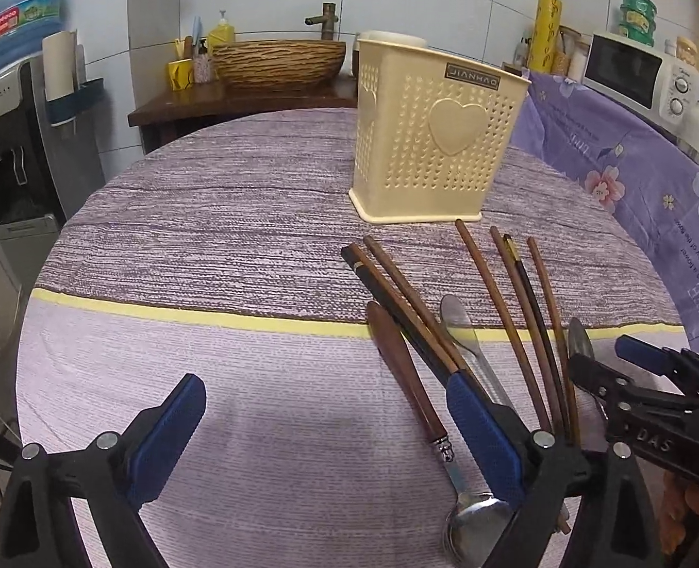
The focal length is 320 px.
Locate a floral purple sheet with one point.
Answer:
[634, 172]

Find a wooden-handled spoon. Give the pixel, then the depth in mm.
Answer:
(408, 379), 165 mm

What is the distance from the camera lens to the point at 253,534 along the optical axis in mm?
104

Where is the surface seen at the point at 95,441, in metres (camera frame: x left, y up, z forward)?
(0.067, -0.042, 0.056)

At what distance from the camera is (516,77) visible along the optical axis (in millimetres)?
193

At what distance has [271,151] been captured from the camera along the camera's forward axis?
377 millimetres

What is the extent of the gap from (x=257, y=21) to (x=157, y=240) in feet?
3.569

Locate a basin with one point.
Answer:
(280, 62)

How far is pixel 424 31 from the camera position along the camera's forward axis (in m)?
0.908

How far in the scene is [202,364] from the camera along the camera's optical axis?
16.3 centimetres

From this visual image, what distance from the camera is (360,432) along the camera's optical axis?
0.149m

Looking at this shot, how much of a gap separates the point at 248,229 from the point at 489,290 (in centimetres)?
20.4

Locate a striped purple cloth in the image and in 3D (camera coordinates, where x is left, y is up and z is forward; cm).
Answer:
(221, 259), at (9.6, 1.9, 22.5)

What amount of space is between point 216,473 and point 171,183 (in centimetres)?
30.7

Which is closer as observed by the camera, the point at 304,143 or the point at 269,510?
the point at 269,510

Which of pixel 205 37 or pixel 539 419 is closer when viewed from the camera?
pixel 539 419

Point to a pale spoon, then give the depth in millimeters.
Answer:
(460,321), 206 millimeters

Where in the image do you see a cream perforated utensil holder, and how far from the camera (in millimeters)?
(432, 135), 226 millimeters

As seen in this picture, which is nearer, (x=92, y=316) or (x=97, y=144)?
(x=92, y=316)

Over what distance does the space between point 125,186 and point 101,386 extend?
257 millimetres

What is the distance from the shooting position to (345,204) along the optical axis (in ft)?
0.980

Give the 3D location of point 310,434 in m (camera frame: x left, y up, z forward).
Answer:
(0.018, -0.075, 0.145)

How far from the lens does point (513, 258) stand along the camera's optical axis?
263 mm
